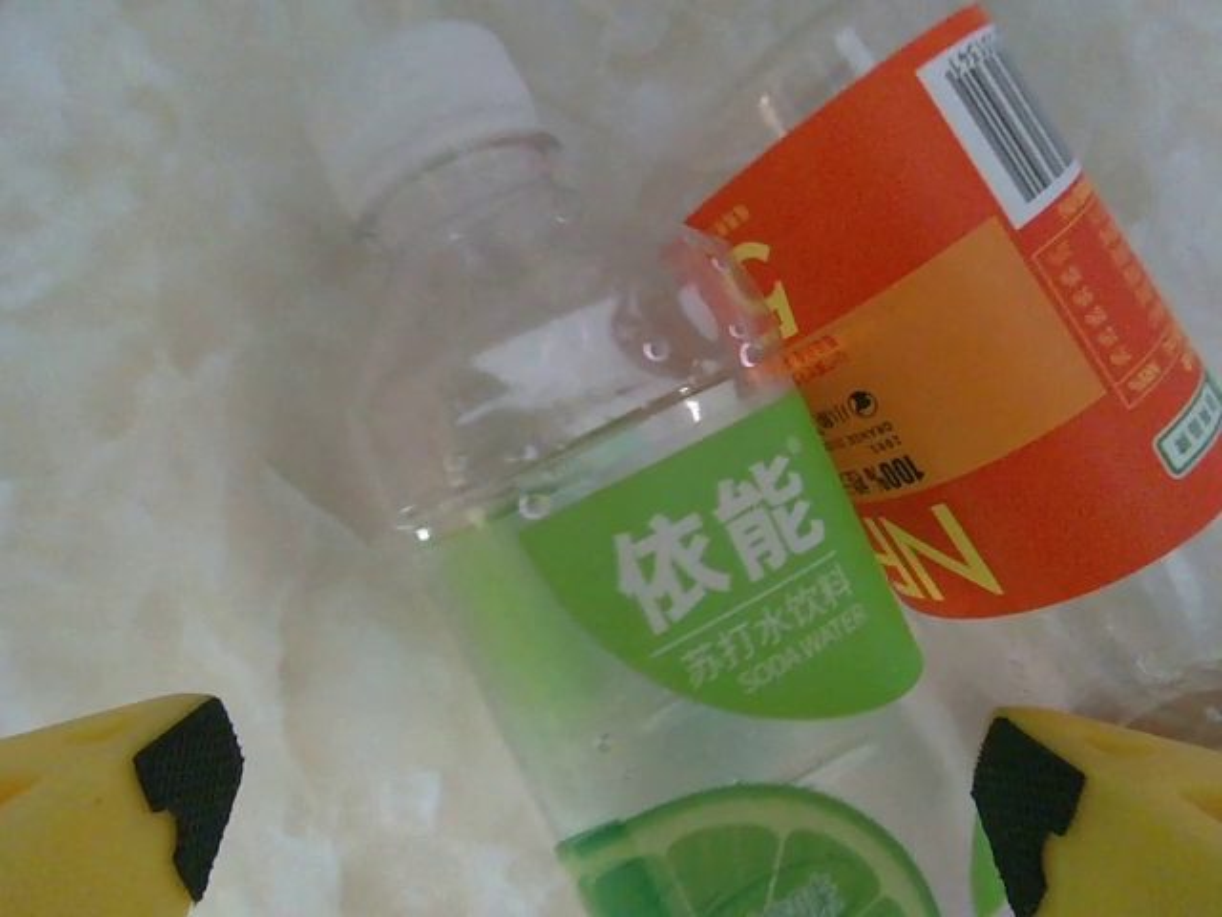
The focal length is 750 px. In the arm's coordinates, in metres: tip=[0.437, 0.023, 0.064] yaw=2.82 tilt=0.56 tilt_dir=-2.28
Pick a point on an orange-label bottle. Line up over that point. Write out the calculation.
Orange-label bottle: at (1016, 405)
Going straight down, the gripper lands at: (604, 739)
Gap right in the image ≈ 0.053 m
Gap up in the image ≈ 0.042 m
Image right, in the arm's axes = (cos(yaw), sin(yaw)) = (cos(2.82), sin(2.82)) = (-0.949, 0.316)
Image up, in the arm's axes = (-sin(yaw), cos(yaw)) = (-0.316, -0.949)
Move = gap right × image right + gap up × image up = 0.053 × (-0.949, 0.316) + 0.042 × (-0.316, -0.949) = (-0.064, -0.023) m
New position = tip + move = (0.437, 0.023) + (-0.064, -0.023) = (0.373, 0.000) m
Length of the move = √((-0.064)² + (-0.023)²) = 0.068 m
Lined up before moving (within 0.02 m)? 0.068 ≥ 0.02, so no
